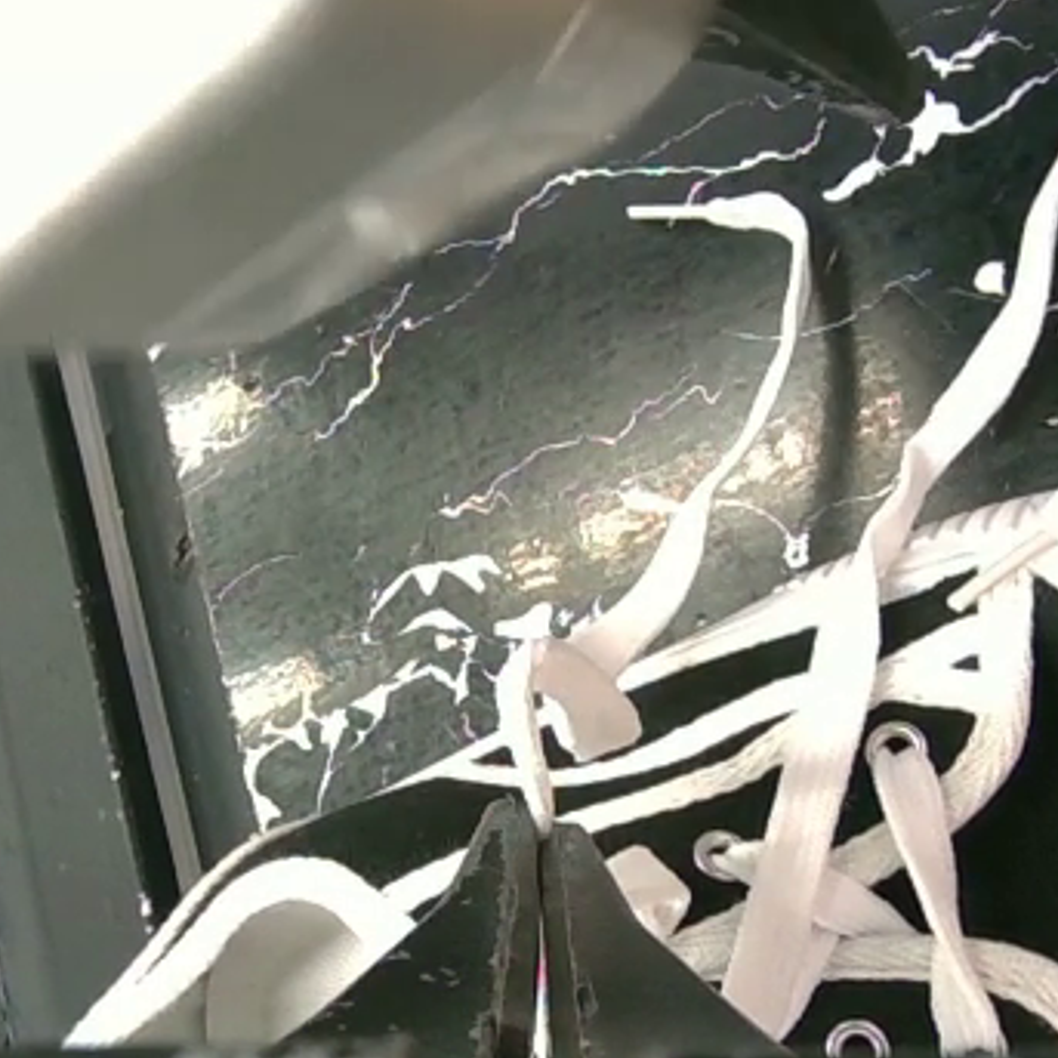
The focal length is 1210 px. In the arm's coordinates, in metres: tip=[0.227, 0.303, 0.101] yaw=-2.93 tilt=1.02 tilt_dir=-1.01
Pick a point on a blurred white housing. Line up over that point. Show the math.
Blurred white housing: at (146, 87)
Spot straight below the gripper: (659, 830)
Offset right in the picture: about 0.039 m, ignoring height (the point only appears left of the landing spot because of the viewpoint)
Offset up in the picture: about 0.036 m
Picture right, in the arm's axes = (cos(yaw), sin(yaw)) = (cos(-2.93), sin(-2.93)) = (-0.978, -0.210)
Picture up, in the arm's axes = (-sin(yaw), cos(yaw)) = (0.210, -0.978)
Move = offset right * picture right + offset up * picture up = 0.039 * (-0.978, -0.210) + 0.036 * (0.210, -0.978) = (-0.031, -0.043) m
Target = tip + move = (0.227, 0.303) + (-0.031, -0.043) = (0.196, 0.260) m
Distance to move = sqrt((-0.031)^2 + (-0.043)^2) = 0.053 m
Lined up before the move (within 0.02 m)? 0.053 >= 0.02, so no
